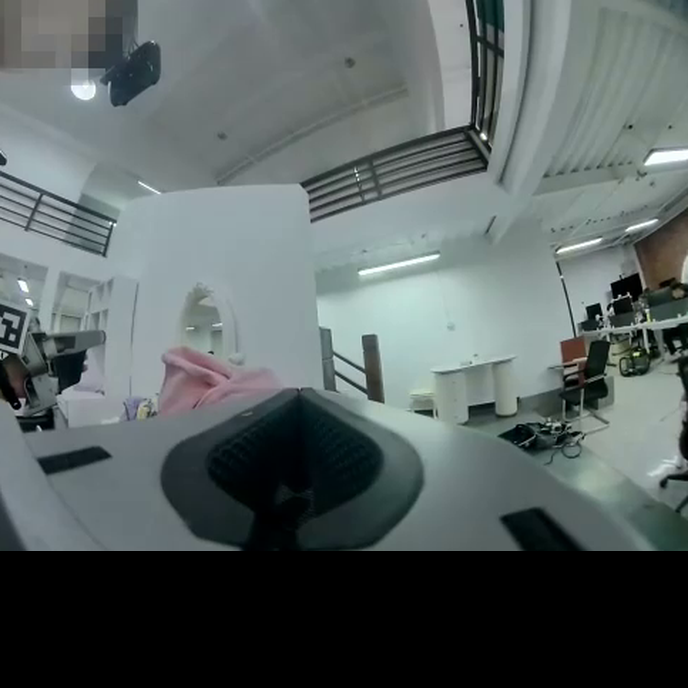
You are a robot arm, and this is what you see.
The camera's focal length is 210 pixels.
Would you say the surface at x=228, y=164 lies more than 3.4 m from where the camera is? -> yes
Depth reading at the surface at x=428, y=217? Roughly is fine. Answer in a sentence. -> I'd say 2.7 m.
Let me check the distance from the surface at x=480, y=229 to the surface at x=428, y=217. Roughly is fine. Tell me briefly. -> Around 1.3 m, point to point.
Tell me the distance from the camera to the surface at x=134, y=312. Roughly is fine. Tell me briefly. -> Estimated at 1.5 m.
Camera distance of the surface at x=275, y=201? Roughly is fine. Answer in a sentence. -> The depth is 1.2 m.
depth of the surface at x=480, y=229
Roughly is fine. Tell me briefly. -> 3.3 m, roughly.
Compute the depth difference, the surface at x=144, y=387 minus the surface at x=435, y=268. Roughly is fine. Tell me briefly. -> -2.3 m.
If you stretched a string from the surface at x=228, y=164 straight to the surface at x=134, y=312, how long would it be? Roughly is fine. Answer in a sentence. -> The distance is about 5.3 m.
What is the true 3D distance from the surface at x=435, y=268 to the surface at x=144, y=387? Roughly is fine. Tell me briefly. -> Roughly 4.1 m in a straight line.
